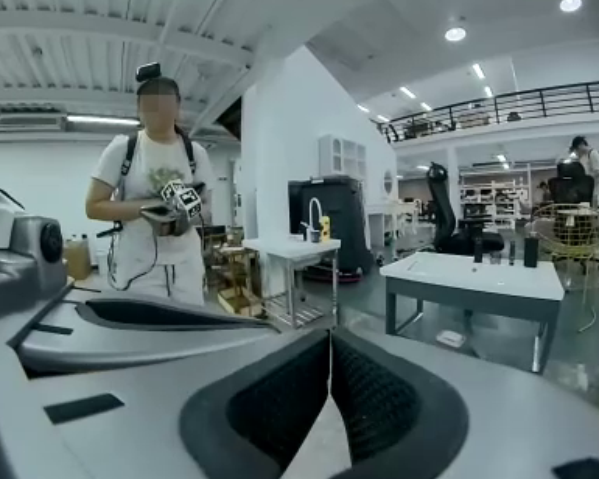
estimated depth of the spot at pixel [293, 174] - 319 cm
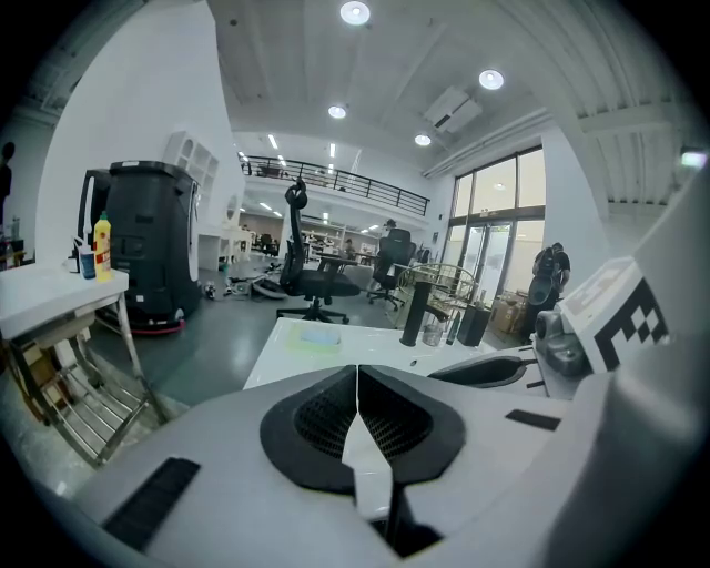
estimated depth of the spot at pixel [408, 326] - 43 cm
